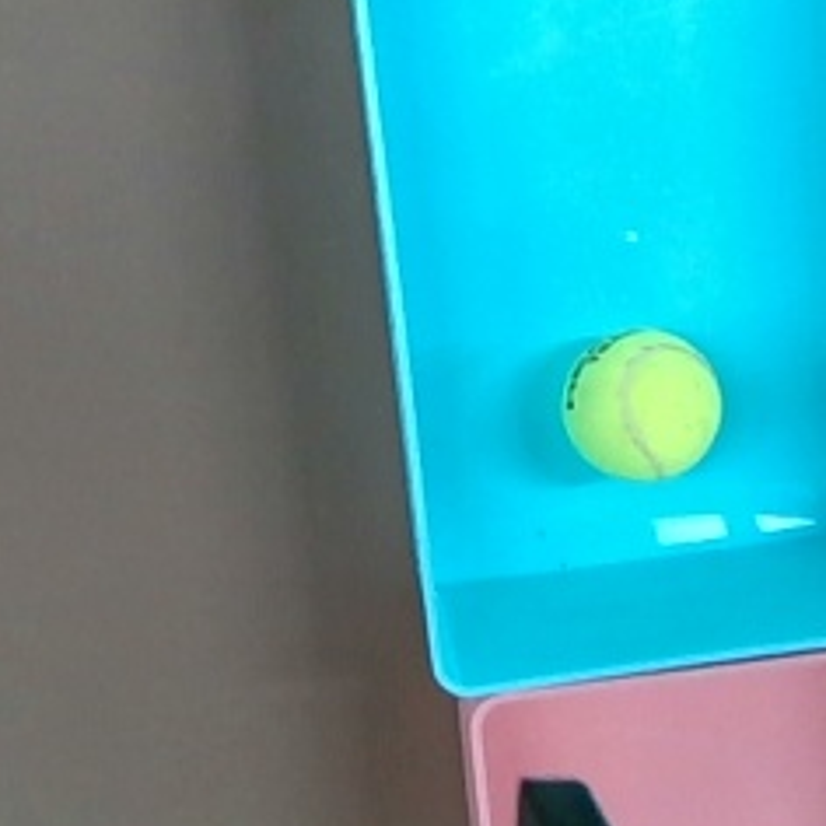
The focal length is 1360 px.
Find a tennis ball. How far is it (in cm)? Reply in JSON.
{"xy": [642, 400], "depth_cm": 56.4}
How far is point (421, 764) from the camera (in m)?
0.648
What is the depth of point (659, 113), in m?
0.608
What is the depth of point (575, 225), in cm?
61.5
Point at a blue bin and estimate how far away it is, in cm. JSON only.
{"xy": [687, 75], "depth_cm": 60.6}
